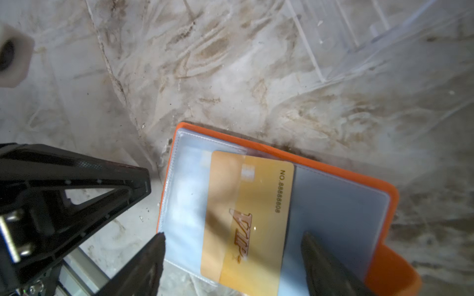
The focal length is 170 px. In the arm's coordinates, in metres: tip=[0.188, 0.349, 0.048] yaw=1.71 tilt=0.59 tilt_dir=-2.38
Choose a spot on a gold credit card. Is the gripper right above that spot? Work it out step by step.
Gold credit card: at (250, 182)
Spot straight below the gripper: (241, 229)
Gap right in the picture ≈ 0.007 m
Gap up in the picture ≈ 0.028 m
Picture right, in the arm's axes = (cos(yaw), sin(yaw)) = (cos(1.71), sin(1.71)) = (-0.139, 0.990)
Picture up, in the arm's axes = (-sin(yaw), cos(yaw)) = (-0.990, -0.139)
Move = gap right × picture right + gap up × picture up = 0.007 × (-0.139, 0.990) + 0.028 × (-0.990, -0.139) = (-0.029, 0.003) m
Goal = tip + move = (0.188, 0.349) + (-0.029, 0.003) = (0.159, 0.352) m
Distance to move = √((-0.029)² + 0.003²) = 0.029 m
Lined up (within 0.02 m)? 0.029 ≥ 0.02, so no
